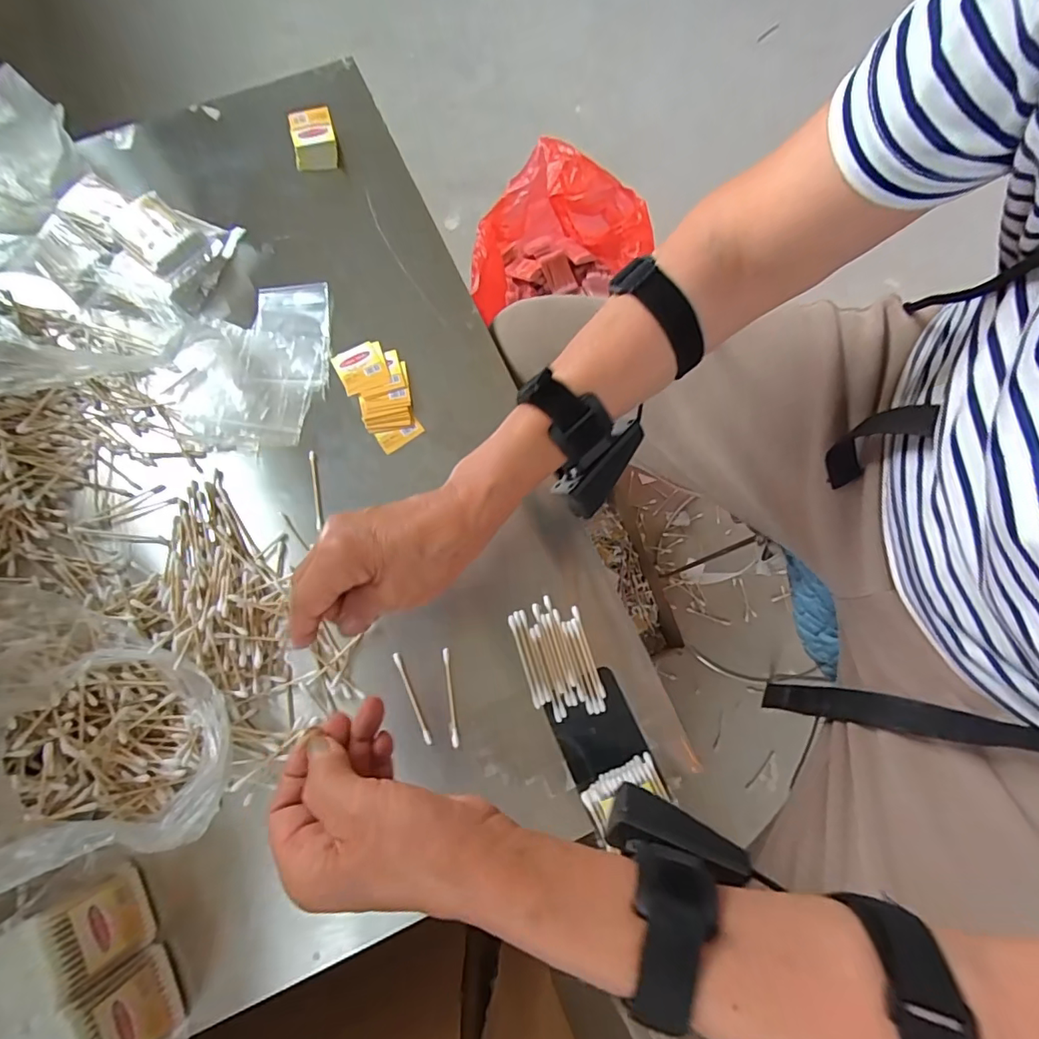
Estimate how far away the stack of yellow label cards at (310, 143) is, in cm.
52.4
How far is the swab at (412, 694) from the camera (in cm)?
40.5
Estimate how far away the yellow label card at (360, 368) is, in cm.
47.4
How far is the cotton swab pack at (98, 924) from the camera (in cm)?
33.8
